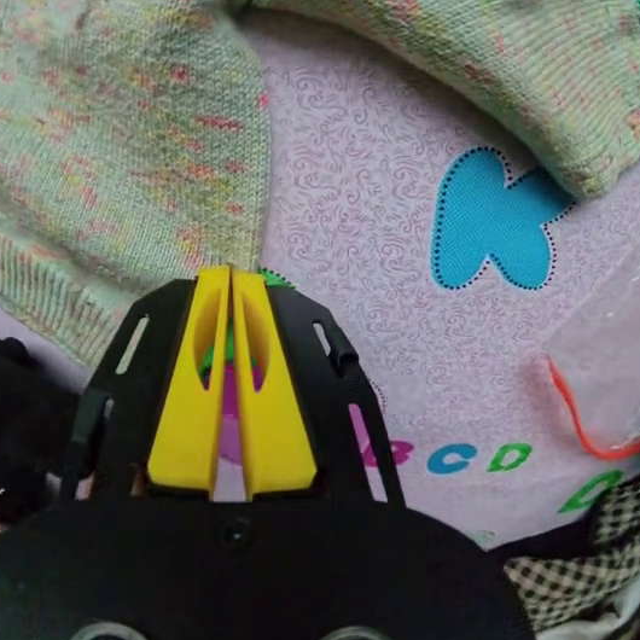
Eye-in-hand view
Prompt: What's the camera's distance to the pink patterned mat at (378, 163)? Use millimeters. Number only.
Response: 140

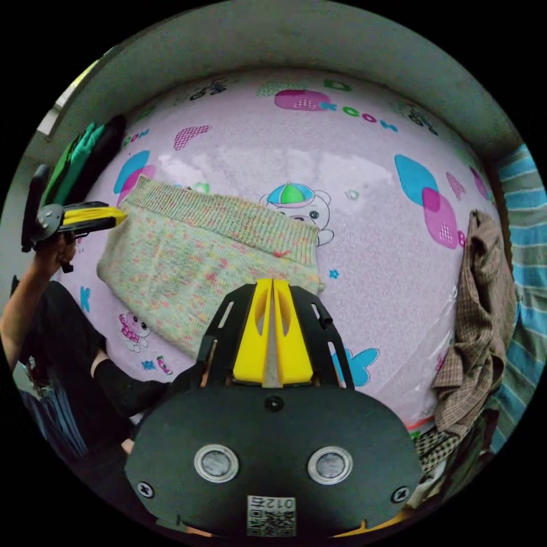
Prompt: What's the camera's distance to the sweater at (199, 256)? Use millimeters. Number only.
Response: 203

